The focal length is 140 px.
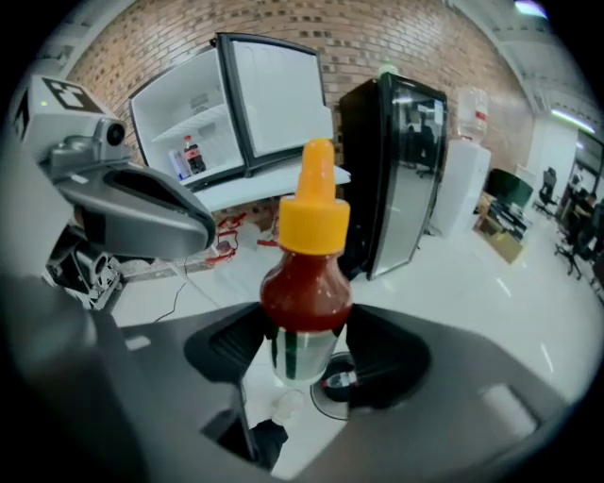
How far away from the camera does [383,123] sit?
38.0cm

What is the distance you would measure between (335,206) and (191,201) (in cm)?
9.1

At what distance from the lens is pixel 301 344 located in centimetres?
7.3

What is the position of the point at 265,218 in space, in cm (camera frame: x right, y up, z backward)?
(-27.1, 13.5, -98.9)

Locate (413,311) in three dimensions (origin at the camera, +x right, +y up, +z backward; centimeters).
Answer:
(63.7, -43.3, -64.4)

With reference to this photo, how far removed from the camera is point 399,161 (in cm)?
43.9

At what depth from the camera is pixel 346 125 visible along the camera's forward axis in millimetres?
644

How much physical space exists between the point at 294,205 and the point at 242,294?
2.100ft

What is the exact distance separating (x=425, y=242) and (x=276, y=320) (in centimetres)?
143.0

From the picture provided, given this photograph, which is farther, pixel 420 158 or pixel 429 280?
pixel 429 280

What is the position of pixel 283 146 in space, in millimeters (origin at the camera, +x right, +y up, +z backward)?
(-63, 287, -402)

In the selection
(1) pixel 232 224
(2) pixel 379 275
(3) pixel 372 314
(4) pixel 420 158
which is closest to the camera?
(3) pixel 372 314

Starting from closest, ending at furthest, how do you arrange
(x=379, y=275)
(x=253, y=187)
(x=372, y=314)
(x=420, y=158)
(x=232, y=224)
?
(x=372, y=314) < (x=253, y=187) < (x=420, y=158) < (x=232, y=224) < (x=379, y=275)

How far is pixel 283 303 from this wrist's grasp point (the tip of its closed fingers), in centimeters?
4.1

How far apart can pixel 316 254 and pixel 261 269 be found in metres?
0.605

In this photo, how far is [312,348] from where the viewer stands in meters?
0.074

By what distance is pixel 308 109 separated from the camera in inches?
16.81

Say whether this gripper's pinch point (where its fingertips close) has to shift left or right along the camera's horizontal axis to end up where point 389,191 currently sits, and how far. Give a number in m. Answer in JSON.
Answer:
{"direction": "right", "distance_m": 0.348}

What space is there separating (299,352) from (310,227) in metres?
0.079

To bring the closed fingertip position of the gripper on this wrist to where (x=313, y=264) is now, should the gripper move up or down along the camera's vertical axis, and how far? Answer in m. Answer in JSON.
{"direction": "up", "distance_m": 0.040}

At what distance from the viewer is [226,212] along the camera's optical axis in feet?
2.986

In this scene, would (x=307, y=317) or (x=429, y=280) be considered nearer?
(x=307, y=317)

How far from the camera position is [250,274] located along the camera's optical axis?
23.51 inches

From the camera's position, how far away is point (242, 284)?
1.873 feet

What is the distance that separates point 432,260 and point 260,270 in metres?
1.222

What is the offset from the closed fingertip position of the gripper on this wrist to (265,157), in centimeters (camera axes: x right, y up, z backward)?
(-11.6, 31.3, -31.1)

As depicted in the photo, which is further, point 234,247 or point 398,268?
point 398,268
